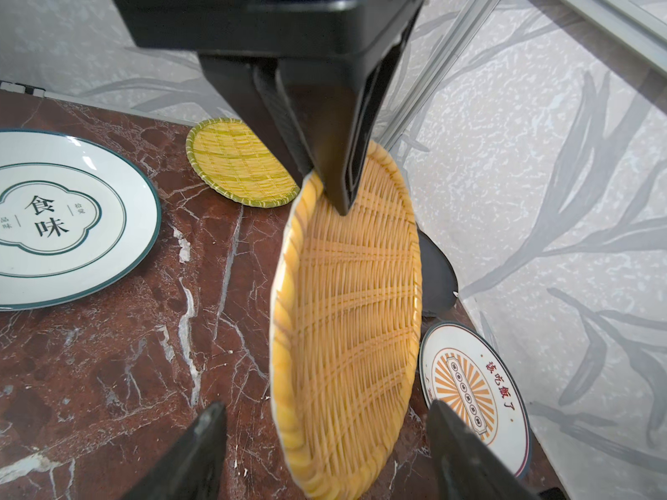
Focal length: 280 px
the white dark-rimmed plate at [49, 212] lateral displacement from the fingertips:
Left 27.7 cm.
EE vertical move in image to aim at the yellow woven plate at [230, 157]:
Up.
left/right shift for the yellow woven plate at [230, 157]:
Left 14.3 cm.
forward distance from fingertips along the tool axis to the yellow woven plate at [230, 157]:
40.4 cm.
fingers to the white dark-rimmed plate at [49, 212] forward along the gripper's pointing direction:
21.6 cm.
